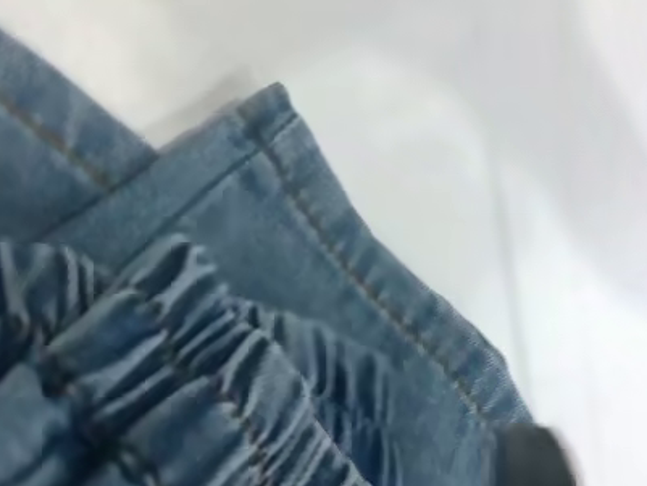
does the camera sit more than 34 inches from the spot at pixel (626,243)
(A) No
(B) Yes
A
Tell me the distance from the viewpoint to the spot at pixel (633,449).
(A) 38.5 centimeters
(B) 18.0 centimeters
A
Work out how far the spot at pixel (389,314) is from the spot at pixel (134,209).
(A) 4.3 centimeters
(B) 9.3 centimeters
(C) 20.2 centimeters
B
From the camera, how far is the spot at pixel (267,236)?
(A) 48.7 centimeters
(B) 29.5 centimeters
B
